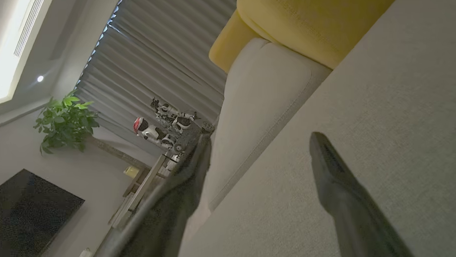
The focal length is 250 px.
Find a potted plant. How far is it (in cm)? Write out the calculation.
Pixel: (65, 121)
Endpoints: (64, 97), (67, 145)
Size in the image = sqrt((67 - 64)^2 + (145 - 97)^2) = 48 px
True size ≈ 64.0 cm
Distance from the camera = focal length * true size / size in the image = 250 * 64.0 / 48 = 333.3 cm
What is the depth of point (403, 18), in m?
0.349
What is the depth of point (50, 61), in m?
3.319
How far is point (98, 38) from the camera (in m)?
3.502
